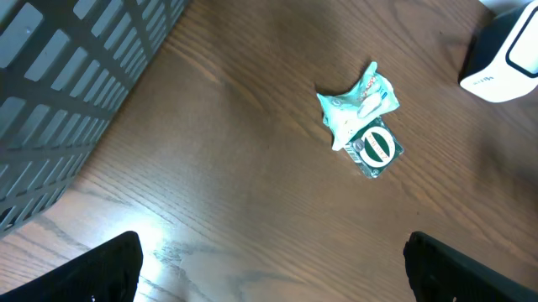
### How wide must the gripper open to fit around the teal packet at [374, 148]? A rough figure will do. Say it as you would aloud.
Seven centimetres

